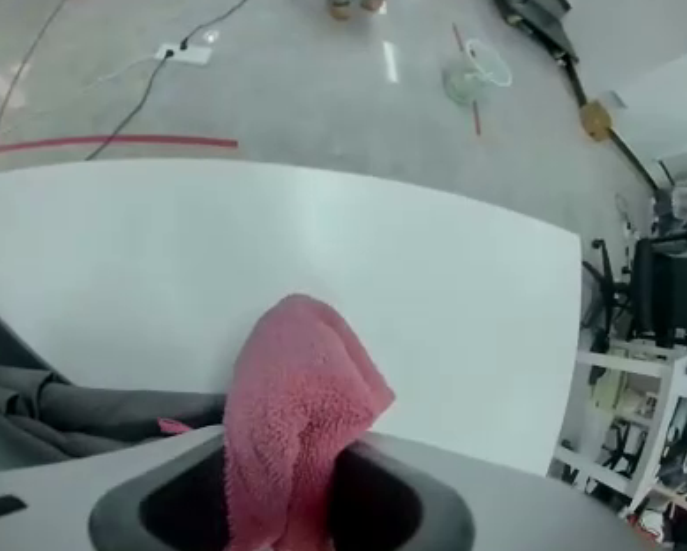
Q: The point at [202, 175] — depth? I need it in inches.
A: 6.8 in
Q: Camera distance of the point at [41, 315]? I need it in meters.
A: 0.123 m
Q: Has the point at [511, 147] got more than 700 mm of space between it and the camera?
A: yes
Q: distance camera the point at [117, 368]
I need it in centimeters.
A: 14.3 cm
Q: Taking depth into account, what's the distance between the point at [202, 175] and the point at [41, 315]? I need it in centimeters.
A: 17.1 cm
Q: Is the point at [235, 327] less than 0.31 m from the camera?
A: yes
